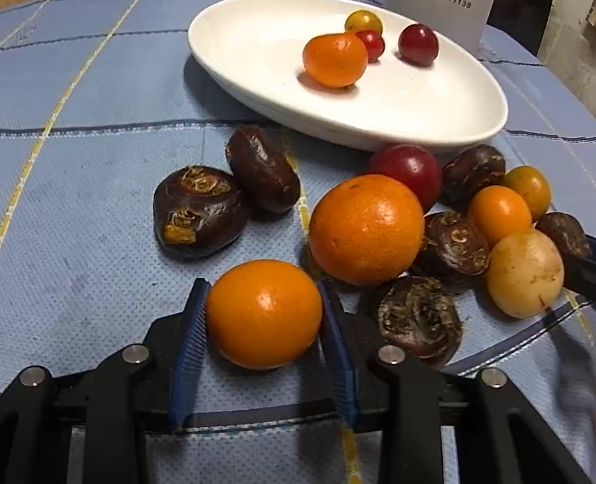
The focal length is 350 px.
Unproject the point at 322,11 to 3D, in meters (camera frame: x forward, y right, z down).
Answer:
(0.307, 0.032, -0.239)

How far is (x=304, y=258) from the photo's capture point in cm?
15.6

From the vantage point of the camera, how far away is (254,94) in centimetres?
16.5

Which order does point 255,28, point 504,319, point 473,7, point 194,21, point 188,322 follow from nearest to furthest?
point 188,322
point 504,319
point 194,21
point 255,28
point 473,7

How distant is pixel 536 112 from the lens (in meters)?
0.313

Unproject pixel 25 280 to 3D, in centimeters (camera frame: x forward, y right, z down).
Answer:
(12.2, -12.1, 2.1)

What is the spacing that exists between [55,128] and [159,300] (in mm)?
147

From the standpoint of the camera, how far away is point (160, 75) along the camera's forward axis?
0.227 meters

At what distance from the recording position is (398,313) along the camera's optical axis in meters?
0.123

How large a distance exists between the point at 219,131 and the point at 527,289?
187 mm

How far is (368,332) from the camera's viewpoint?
0.095 m

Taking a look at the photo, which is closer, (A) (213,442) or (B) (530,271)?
(A) (213,442)

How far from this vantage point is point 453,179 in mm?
177

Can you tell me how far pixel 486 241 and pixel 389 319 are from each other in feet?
0.234

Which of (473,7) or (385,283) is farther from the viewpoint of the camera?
(473,7)

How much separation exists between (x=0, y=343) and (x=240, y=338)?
0.352ft

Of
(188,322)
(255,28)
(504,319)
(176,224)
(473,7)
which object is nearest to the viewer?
(188,322)

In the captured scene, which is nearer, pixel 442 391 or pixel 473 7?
pixel 442 391

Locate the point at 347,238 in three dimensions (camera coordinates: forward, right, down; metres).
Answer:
(0.123, 0.018, -0.001)

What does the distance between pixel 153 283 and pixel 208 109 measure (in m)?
0.126

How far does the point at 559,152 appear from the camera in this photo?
0.271m

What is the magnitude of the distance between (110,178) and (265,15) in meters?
0.229

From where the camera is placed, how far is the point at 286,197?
146mm
